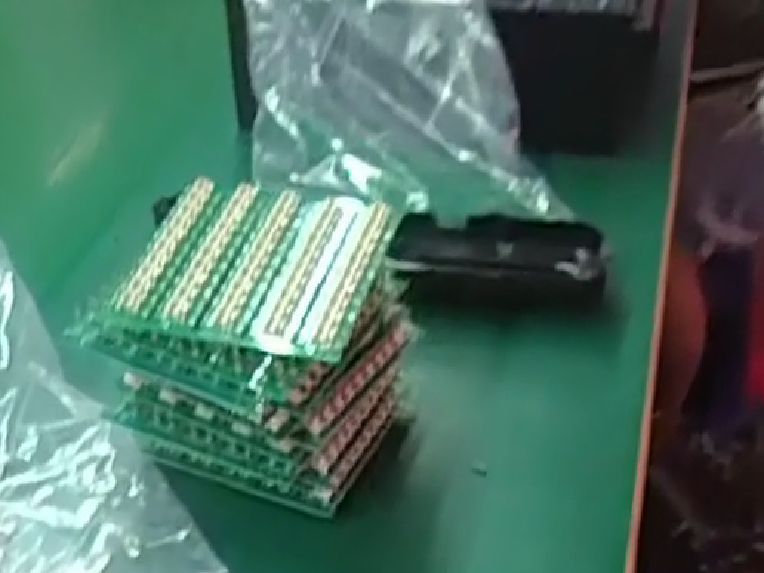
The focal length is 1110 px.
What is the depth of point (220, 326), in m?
0.391
